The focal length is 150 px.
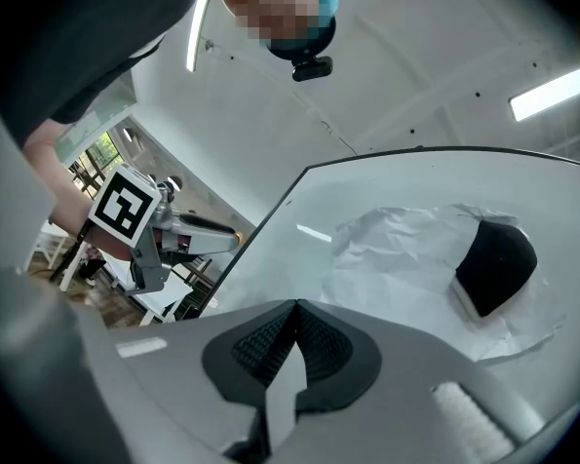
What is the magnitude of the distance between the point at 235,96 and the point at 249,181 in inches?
73.85

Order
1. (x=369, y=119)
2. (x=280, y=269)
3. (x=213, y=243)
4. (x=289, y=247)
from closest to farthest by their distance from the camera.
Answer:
1. (x=213, y=243)
2. (x=280, y=269)
3. (x=289, y=247)
4. (x=369, y=119)

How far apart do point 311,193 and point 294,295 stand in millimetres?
275

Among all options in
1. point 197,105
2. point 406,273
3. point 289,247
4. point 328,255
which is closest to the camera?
point 406,273

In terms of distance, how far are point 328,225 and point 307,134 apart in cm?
263.9

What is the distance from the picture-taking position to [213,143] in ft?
9.228

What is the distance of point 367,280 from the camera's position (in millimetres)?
162

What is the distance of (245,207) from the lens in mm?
3371

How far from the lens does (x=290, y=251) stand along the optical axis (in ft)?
0.924

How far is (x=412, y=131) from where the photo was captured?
54.75 inches

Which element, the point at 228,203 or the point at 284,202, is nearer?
the point at 284,202

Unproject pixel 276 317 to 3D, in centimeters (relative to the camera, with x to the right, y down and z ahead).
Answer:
(-0.8, 5.0, 7.9)

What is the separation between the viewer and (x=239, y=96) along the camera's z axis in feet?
7.106

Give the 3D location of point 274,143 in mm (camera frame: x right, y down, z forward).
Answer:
(-339, -1831, 2772)

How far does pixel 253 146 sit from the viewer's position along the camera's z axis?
3043mm

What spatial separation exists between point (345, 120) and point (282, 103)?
1112 millimetres

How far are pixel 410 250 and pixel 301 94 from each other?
2746 millimetres

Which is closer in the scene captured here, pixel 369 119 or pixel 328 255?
pixel 328 255

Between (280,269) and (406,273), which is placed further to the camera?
(280,269)

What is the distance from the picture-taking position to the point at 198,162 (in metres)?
2.817

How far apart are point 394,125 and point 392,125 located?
28mm

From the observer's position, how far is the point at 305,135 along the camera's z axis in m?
2.306

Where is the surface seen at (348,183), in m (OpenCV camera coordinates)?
(0.143, -0.118, 0.334)
